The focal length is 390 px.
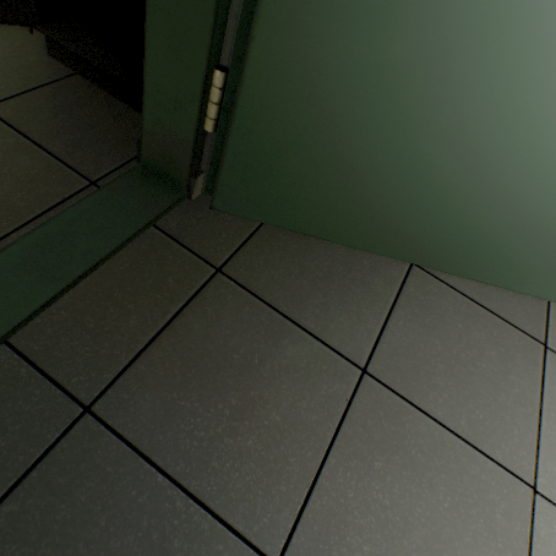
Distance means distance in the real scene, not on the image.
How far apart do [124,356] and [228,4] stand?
0.86 meters

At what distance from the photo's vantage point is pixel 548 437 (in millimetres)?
1186

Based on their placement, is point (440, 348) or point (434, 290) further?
point (434, 290)

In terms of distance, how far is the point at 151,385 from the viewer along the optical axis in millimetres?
923

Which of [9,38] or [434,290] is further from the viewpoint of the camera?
[9,38]

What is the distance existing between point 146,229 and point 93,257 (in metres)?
0.19

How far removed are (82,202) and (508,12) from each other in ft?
3.69

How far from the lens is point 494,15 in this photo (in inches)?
30.1

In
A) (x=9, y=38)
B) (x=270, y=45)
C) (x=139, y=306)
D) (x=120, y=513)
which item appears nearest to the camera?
(x=120, y=513)

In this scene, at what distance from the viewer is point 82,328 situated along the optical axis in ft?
3.10

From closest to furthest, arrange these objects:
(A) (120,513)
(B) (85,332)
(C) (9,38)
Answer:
(A) (120,513) → (B) (85,332) → (C) (9,38)

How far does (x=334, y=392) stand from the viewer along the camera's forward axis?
1.06 m

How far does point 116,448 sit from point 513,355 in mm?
1200

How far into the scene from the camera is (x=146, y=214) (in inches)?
45.7

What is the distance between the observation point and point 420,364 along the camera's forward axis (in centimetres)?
119

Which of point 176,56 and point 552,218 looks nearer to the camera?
point 176,56

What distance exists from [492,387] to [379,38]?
1014 mm

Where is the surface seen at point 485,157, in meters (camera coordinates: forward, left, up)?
(1.02, -0.53, 0.31)

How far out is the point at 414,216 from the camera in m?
1.20

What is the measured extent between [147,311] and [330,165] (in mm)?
633

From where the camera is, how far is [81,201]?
3.66ft

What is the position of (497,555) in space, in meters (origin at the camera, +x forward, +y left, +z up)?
(0.96, -0.49, -0.62)

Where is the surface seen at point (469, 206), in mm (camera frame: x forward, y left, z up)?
(1158, -547, 211)
